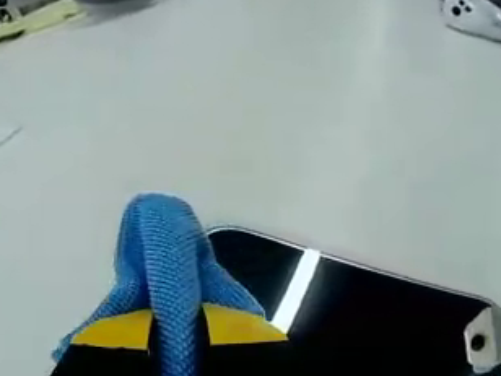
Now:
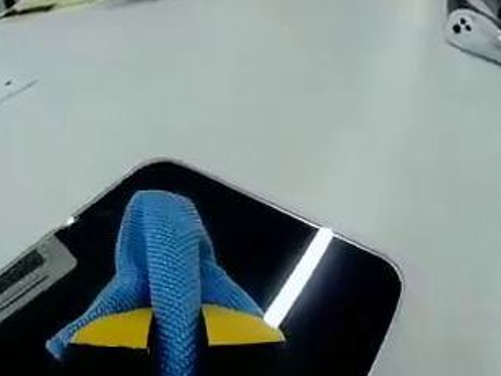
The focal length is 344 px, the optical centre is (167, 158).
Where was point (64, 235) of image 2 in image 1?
hidden
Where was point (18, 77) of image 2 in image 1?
[0, 120]
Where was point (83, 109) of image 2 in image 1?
[90, 156]
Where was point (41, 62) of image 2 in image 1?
[23, 99]
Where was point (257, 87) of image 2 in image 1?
[284, 104]
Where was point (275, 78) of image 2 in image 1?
[299, 91]
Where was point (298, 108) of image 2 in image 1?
[336, 125]
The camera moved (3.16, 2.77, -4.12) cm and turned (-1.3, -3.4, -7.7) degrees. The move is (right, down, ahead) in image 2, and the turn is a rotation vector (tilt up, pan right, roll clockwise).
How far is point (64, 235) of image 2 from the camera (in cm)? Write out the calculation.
Match in image 1: hidden, so can't triangulate
Estimated depth ≈ 17.0 cm
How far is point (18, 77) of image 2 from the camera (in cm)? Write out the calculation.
Match in image 1: (0, 120)
Lens distortion: too large to triangulate
Estimated depth ≈ 36.8 cm
